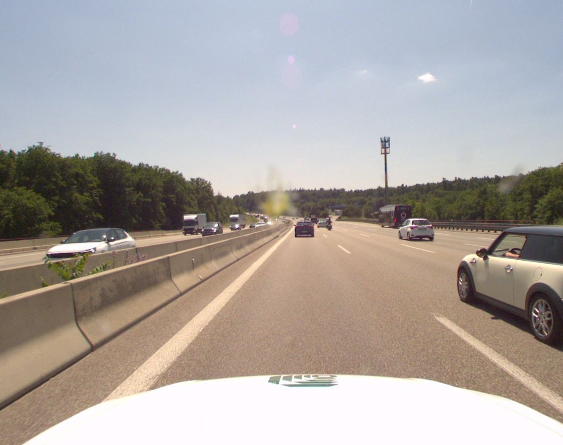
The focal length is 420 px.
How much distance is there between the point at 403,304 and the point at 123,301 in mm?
4528

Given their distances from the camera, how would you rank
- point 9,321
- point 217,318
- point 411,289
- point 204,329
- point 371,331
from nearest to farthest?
point 9,321 < point 371,331 < point 204,329 < point 217,318 < point 411,289

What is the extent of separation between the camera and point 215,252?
12721mm

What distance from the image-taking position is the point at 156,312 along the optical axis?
700 centimetres

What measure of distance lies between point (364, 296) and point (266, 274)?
13.4 feet

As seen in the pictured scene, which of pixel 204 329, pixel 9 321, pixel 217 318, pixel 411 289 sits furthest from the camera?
pixel 411 289

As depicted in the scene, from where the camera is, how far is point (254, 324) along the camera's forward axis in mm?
6117

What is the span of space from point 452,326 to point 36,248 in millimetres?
40510

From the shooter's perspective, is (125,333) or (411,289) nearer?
(125,333)

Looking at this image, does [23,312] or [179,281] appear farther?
[179,281]

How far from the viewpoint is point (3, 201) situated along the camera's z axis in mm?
74550

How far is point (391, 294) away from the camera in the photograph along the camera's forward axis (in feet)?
26.9

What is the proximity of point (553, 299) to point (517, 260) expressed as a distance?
70 centimetres

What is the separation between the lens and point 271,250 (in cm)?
2066

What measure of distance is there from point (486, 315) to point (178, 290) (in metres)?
5.60

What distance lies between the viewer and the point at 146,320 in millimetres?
6479

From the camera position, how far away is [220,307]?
7.30 meters

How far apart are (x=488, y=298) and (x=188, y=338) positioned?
14.8 feet

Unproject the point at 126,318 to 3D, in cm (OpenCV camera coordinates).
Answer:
(-215, 132, 597)

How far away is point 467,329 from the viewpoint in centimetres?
568

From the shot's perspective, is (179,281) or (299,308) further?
(179,281)

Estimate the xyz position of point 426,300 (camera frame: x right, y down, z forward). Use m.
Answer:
(2.62, 1.39, 7.48)

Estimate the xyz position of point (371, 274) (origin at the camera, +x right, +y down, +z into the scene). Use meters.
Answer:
(2.44, 1.38, 11.17)
